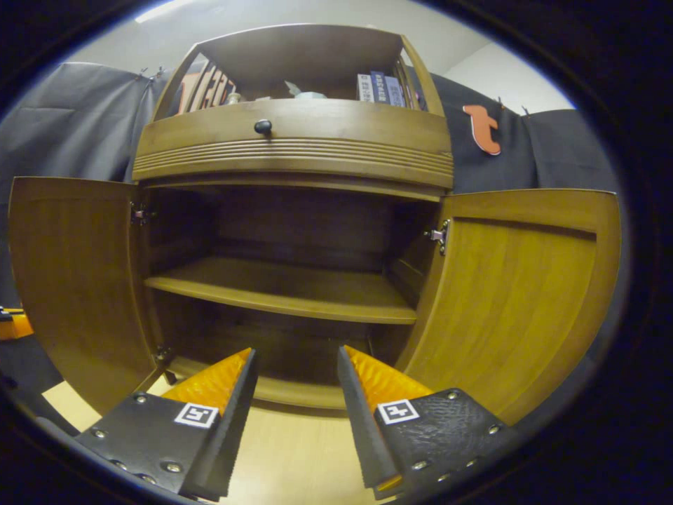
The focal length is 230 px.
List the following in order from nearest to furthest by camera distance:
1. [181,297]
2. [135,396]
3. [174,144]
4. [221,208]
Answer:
1. [135,396]
2. [174,144]
3. [181,297]
4. [221,208]

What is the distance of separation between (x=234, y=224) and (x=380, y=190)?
464 millimetres

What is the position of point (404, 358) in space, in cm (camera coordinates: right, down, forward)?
(13.2, 21.2, 35.2)

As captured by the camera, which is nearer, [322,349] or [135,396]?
[135,396]

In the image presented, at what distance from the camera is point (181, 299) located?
0.447m

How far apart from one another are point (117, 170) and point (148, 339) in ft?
2.225

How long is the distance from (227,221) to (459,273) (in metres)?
0.594

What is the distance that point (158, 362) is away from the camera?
0.329 meters

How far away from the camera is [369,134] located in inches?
10.74

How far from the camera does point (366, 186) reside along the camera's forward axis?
0.291 m

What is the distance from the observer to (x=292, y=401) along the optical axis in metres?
0.386

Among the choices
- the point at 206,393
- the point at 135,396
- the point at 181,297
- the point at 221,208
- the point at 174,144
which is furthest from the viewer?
the point at 221,208

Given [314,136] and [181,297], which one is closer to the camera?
[314,136]

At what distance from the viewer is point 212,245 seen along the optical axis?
58.8cm

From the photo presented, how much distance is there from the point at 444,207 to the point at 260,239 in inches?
19.07

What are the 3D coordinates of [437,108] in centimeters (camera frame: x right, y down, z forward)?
(19.7, -28.8, 29.7)

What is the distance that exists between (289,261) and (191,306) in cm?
31.0

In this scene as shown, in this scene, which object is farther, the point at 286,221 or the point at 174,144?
the point at 286,221

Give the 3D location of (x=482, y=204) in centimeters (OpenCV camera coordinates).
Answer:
(16.4, -5.9, 20.6)

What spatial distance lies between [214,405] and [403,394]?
0.088 meters

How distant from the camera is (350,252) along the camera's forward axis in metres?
0.617

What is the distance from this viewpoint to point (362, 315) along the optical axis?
357 mm

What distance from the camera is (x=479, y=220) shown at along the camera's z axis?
0.215m
